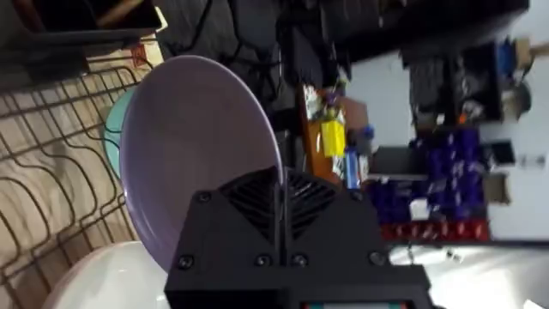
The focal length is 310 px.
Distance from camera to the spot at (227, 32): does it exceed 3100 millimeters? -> no
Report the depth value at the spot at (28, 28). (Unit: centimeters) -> 28
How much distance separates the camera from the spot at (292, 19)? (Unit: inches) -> 90
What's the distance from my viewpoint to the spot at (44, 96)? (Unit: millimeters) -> 366
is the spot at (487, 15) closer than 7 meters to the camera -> yes
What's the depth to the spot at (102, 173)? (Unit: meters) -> 0.42
